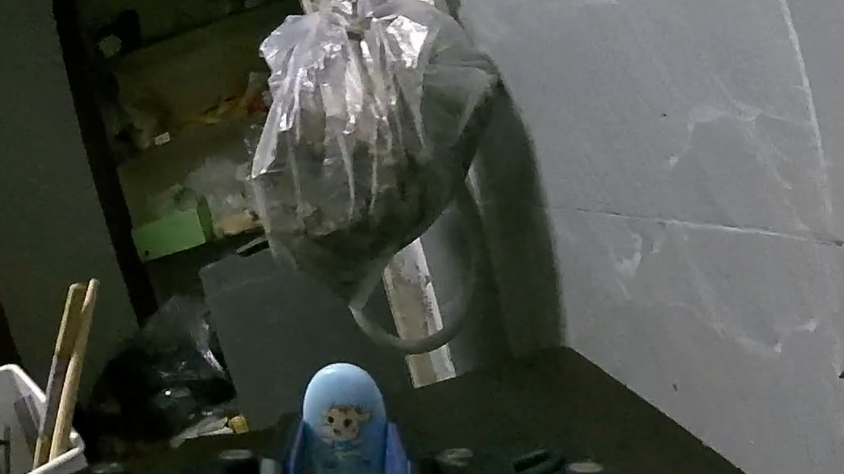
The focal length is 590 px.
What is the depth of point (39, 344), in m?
1.876
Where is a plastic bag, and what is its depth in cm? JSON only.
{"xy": [382, 88], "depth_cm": 45.6}
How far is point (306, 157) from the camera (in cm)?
48.0
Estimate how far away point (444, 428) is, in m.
0.454
